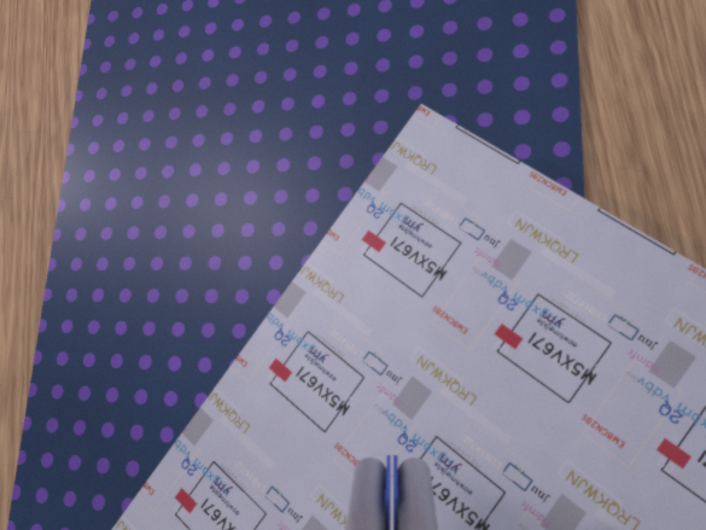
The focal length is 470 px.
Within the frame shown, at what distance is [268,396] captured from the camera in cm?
15.5

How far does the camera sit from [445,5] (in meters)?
0.19

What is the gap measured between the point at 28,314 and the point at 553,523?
0.23 m

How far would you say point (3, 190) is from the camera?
0.24 metres

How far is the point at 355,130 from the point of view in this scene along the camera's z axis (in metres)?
0.19

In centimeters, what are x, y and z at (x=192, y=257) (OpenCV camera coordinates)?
(-6.6, -0.3, 20.0)

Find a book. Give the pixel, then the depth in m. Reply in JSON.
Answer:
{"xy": [507, 382], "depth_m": 0.135}

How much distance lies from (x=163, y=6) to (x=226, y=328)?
6.17 inches

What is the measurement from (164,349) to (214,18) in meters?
0.15

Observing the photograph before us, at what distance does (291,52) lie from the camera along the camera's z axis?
0.670 feet

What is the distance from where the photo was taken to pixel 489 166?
0.483ft

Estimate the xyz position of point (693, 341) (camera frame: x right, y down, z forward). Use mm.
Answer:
(93, 21, 122)

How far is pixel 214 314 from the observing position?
193mm

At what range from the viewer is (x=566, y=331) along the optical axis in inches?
5.21
